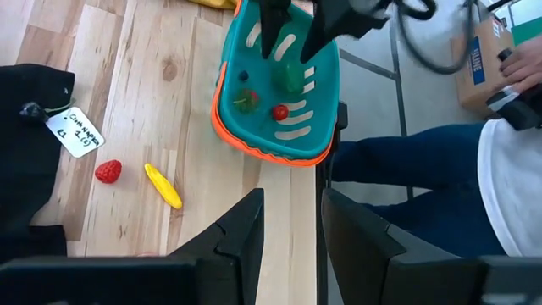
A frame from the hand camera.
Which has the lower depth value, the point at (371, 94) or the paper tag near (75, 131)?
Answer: From the camera's viewpoint, the closer of the point at (371, 94) and the paper tag near (75, 131) is the paper tag near (75, 131).
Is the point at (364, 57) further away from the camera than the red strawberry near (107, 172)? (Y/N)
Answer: Y
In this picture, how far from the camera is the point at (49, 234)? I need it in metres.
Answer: In camera coordinates, the point at (49, 234) has a depth of 0.270 metres.
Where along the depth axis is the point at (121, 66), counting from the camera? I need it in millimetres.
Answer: Measured from the camera, the point at (121, 66) is 345 millimetres away.
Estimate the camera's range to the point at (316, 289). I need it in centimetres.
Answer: The estimated depth of the point at (316, 289) from the camera is 42.5 centimetres.
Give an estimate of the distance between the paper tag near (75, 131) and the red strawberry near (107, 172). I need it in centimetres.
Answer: Between the paper tag near (75, 131) and the red strawberry near (107, 172), the distance is 5.9 centimetres.
